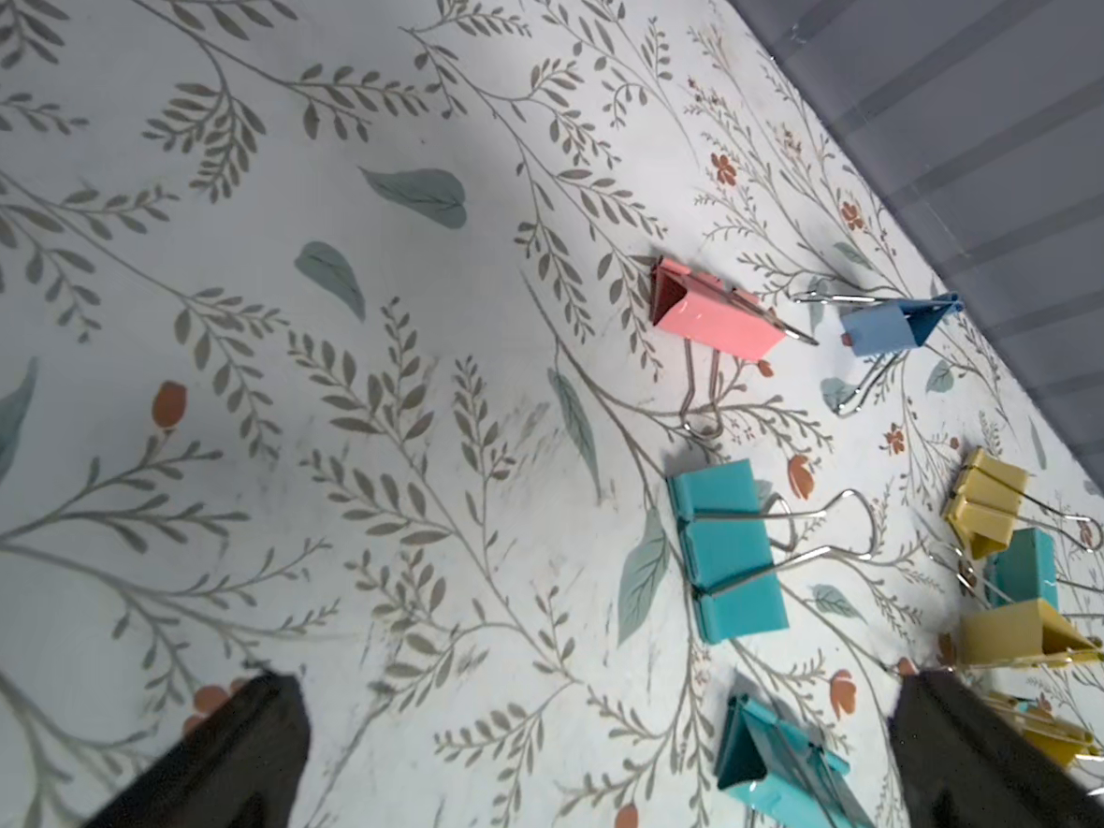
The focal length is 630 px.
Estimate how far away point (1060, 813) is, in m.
0.066
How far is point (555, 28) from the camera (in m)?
0.243
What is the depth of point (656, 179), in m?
0.252
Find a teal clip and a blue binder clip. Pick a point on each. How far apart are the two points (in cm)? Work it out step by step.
Teal clip: pixel (782, 775), depth: about 18.3 cm
Blue binder clip: pixel (719, 514), depth: about 20.4 cm
Offset across the image: about 6.7 cm
Depth offset = 20.4 - 18.3 = 2.1 cm
Total distance = sqrt(offset across the image^2 + depth offset^2) = sqrt(6.7^2 + 2.1^2) = 7.0 cm
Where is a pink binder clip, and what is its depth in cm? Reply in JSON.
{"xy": [701, 307], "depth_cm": 22.1}
